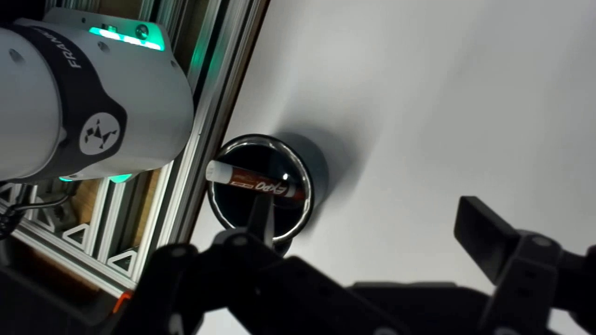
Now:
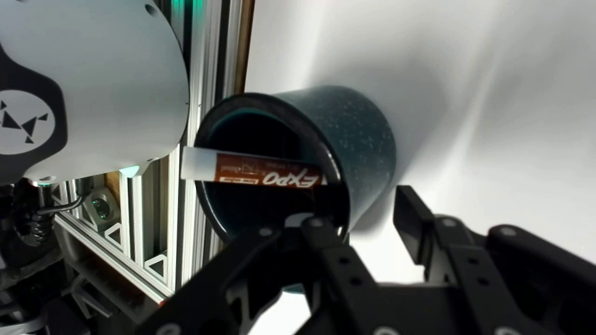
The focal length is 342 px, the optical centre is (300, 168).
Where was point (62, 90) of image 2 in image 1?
[127, 115]
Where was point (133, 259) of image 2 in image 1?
[94, 257]
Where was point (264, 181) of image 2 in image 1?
[256, 187]
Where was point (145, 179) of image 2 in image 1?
[126, 186]
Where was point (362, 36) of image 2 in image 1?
[314, 107]
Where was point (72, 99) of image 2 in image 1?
[131, 121]
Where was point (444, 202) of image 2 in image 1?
[354, 209]
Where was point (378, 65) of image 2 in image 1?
[322, 125]
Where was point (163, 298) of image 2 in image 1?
[123, 290]
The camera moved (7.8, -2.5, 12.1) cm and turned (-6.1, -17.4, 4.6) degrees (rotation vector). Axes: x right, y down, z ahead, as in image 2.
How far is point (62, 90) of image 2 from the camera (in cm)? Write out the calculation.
In image 1: (127, 115)
Lens distortion: small
Corrected for the turn = (127, 115) rotated by (6.1, 17.4, -4.6) degrees = (236, 93)
Parallax in x = 236 - 62 = 174 px
Pixels from centre = 236 - 300 = -64 px
Depth = (focal length * move right - pixels from centre * move ahead) / parallax = (342 * 7.8 - (-64) * 12.1) / 174 = (2667.6 - (-774.4)) / 174 = 3442 / 174 = 19.8 cm
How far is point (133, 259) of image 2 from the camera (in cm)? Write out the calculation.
In image 1: (94, 257)
Lens distortion: small
Corrected for the turn = (94, 257) rotated by (6.1, 17.4, -4.6) degrees = (225, 221)
Parallax in x = 225 - 133 = 92 px
Pixels from centre = 225 - 300 = -75 px
Depth = (focal length * move right - pixels from centre * move ahead) / parallax = (342 * 7.8 - (-75) * 12.1) / 92 = (2667.6 - (-907.5)) / 92 = 3575.1 / 92 = 38.9 cm
